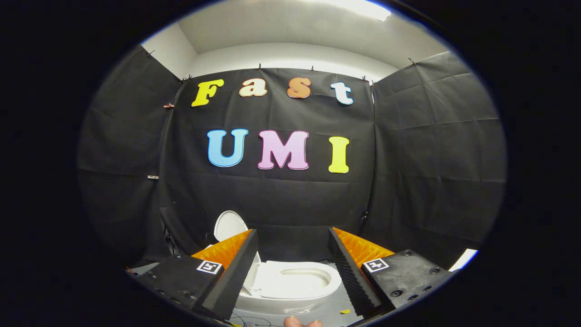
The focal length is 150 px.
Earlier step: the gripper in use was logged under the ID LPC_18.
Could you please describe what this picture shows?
A fisheye view shows a two-jawed gripper in front of a white toilet with its lid raised, in a space hung with dark fabric and decorated with colourful letters.
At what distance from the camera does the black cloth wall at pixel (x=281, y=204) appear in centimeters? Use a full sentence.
The depth of the black cloth wall at pixel (x=281, y=204) is 98.4 cm.
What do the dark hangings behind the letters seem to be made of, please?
They seem to be made of black fabric.
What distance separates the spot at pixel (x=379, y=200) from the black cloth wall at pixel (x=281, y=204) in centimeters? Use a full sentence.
The direct distance between the spot at pixel (x=379, y=200) and the black cloth wall at pixel (x=281, y=204) works out to 76.5 cm.
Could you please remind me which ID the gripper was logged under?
The gripper was logged under the ID LPC_18.
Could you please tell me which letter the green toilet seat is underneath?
The toilet seat is white, not green.
